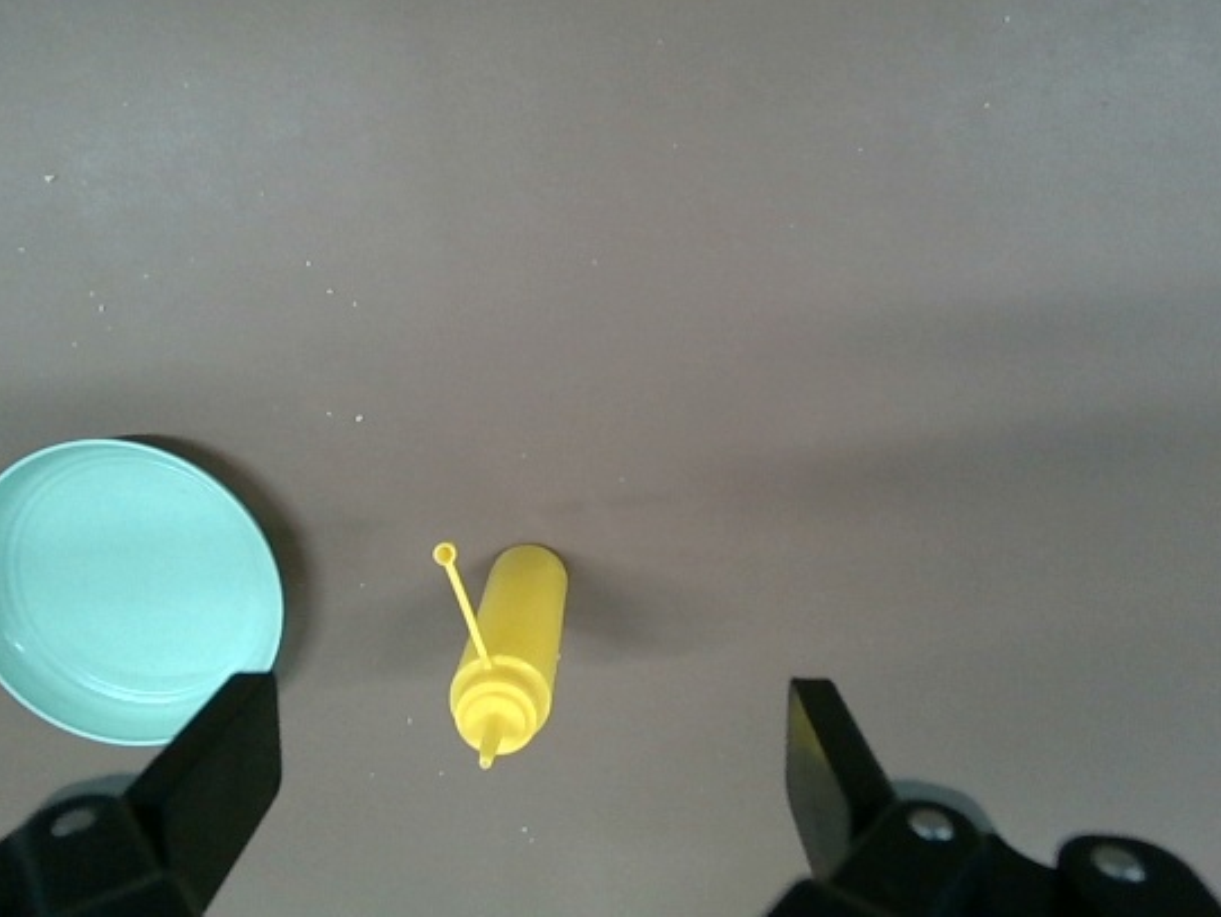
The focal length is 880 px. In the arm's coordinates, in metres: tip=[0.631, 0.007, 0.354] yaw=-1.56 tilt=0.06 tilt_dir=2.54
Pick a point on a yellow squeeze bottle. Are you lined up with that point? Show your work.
Yellow squeeze bottle: pixel (501, 690)
Going straight down, the gripper lands at: (597, 381)
Error right in the image ≈ -0.039 m
Error up in the image ≈ -0.115 m
Image right, in the arm's axes = (cos(yaw), sin(yaw)) = (cos(-1.56), sin(-1.56)) = (0.011, -1.000)
Image up, in the arm's axes = (-sin(yaw), cos(yaw)) = (1.000, 0.011)
Move = error right · image right + error up · image up = -0.039 · (0.011, -1.000) + (-0.115) · (1.000, 0.011) = (-0.115, 0.038) m
Target = tip + move = (0.631, 0.007) + (-0.115, 0.038) = (0.516, 0.045) m
Distance to move = √((-0.115)² + 0.038²) = 0.121 m
Lined up (within 0.02 m)? 0.121 ≥ 0.02, so no
